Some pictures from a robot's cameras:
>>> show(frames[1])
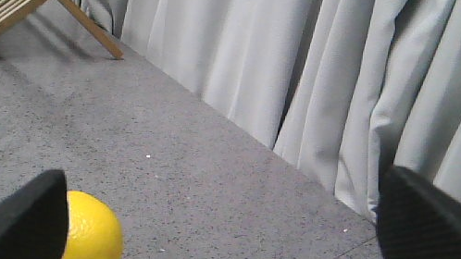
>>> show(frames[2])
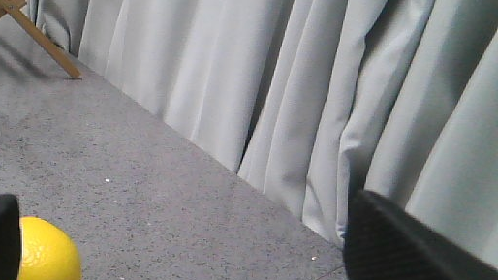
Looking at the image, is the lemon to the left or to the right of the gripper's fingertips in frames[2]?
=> Left.
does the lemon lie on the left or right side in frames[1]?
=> Left.
